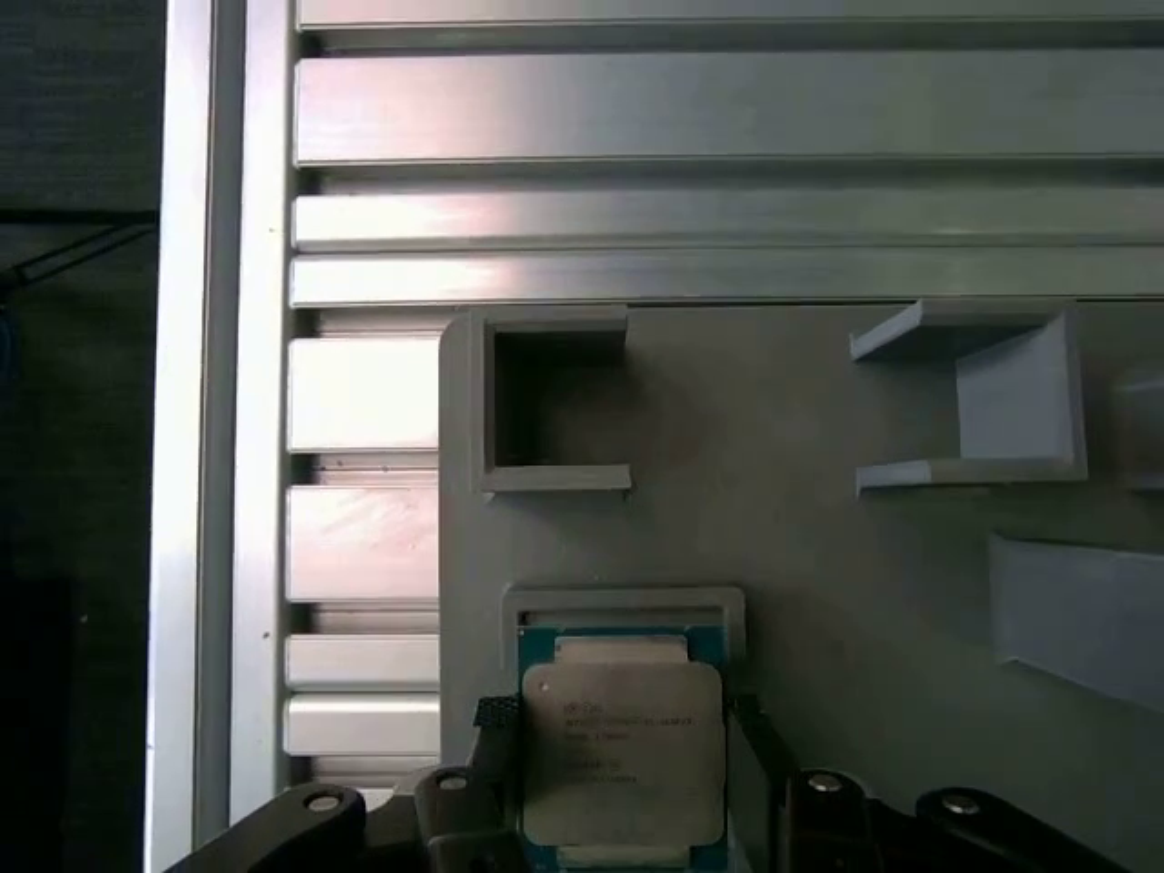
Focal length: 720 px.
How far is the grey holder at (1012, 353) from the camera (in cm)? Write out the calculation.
Physical size ≈ 3.9 cm
Edge pixels: (963, 300), (972, 484)
Size in pixels = √((972 − 963)² + (484 − 300)²) = 184 px
Distance from the camera = focal length × physical size ÷ size in pixels = 720 × 3.9 ÷ 184 = 15.3 cm
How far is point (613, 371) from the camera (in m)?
0.189
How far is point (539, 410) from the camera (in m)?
0.188
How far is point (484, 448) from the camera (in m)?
0.148
